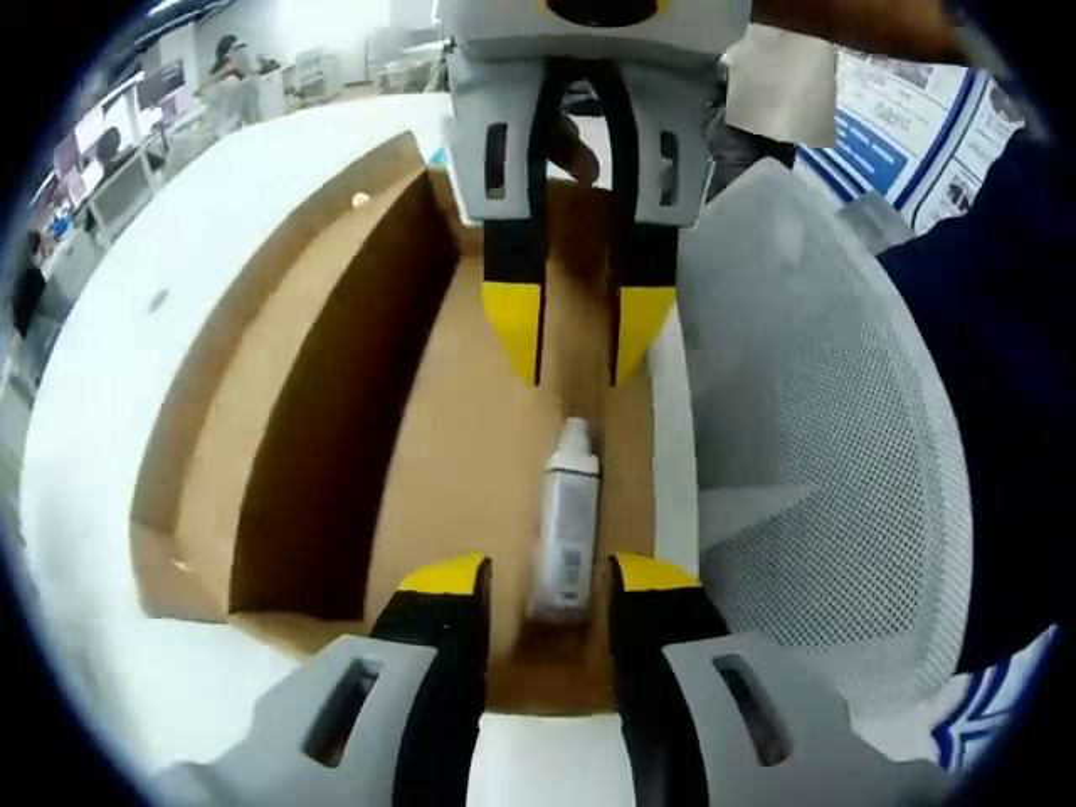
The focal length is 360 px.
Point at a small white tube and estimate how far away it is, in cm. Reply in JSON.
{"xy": [567, 525], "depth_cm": 16.9}
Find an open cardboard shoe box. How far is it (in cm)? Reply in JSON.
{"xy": [320, 387], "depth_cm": 14.5}
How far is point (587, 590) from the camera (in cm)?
15.5
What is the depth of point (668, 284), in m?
0.117
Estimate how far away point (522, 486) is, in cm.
20.4
